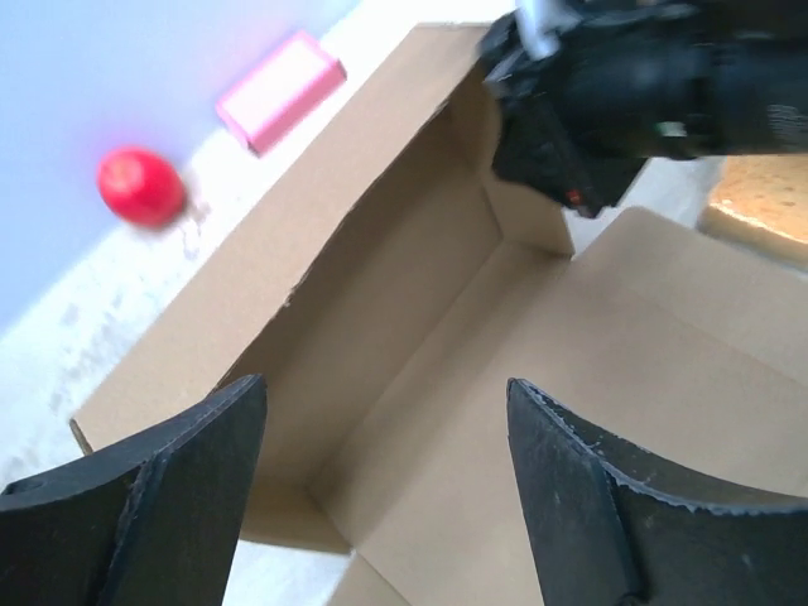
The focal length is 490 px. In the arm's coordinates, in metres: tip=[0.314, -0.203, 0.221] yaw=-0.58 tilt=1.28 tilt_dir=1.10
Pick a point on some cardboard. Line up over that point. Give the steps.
Cardboard: at (394, 283)
Going straight down, the gripper lands at: (503, 464)
Offset right in the image ≈ -0.054 m
Offset up in the image ≈ 0.114 m
Image right, in the arm's axes = (cos(yaw), sin(yaw)) = (cos(-0.58), sin(-0.58)) = (0.836, -0.548)
Image up, in the arm's axes = (-sin(yaw), cos(yaw)) = (0.548, 0.836)
Move = offset right · image right + offset up · image up = -0.054 · (0.836, -0.548) + 0.114 · (0.548, 0.836) = (0.017, 0.125) m
New position = tip + move = (0.314, -0.203) + (0.017, 0.125) = (0.331, -0.078) m
Length of the move = √(0.017² + 0.125²) = 0.126 m
Lined up before moving (within 0.02 m)? 0.126 ≥ 0.02, so no
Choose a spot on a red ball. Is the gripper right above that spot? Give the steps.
Red ball: at (142, 188)
Going straight down, the gripper lands at: (503, 464)
Offset right in the image ≈ -0.326 m
Offset up in the image ≈ 0.267 m
Image right, in the arm's axes = (cos(yaw), sin(yaw)) = (cos(-0.58), sin(-0.58)) = (0.836, -0.548)
Image up, in the arm's axes = (-sin(yaw), cos(yaw)) = (0.548, 0.836)
Move = offset right · image right + offset up · image up = -0.326 · (0.836, -0.548) + 0.267 · (0.548, 0.836) = (-0.126, 0.402) m
New position = tip + move = (0.314, -0.203) + (-0.126, 0.402) = (0.188, 0.199) m
Length of the move = √((-0.126)² + 0.402²) = 0.421 m
Lined up (within 0.02 m)? 0.421 ≥ 0.02, so no
